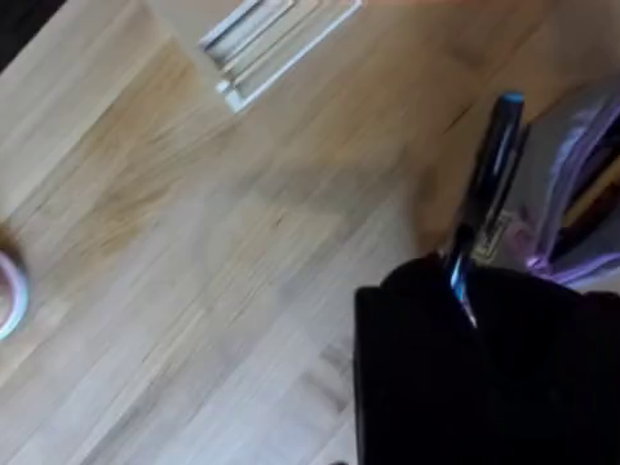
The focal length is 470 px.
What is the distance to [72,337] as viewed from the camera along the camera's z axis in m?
0.411

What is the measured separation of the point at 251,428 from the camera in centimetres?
40.1

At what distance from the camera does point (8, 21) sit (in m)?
1.302

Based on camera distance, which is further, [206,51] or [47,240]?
[47,240]

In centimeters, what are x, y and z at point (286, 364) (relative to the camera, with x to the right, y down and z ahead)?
(-2.0, 11.3, 40.2)

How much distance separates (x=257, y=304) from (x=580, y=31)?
36.6 cm

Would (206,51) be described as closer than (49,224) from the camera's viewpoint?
Yes

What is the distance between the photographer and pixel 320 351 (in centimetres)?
40.2

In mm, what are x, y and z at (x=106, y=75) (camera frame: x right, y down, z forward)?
(-174, -135, 421)

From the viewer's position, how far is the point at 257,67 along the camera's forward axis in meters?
0.404

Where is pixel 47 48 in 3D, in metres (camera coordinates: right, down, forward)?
(-0.226, -0.159, 0.426)

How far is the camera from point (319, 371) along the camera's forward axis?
401mm

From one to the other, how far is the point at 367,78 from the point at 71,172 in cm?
26.6

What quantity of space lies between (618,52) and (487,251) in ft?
0.733

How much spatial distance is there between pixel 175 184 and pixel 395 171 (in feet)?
0.624

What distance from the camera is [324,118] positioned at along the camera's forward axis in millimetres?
408

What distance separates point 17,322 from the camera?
1.342 ft

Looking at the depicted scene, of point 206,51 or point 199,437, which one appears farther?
point 199,437

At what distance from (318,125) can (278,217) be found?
0.086 metres

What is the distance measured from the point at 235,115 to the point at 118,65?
0.110 metres

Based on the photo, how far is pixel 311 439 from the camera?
39.9 cm
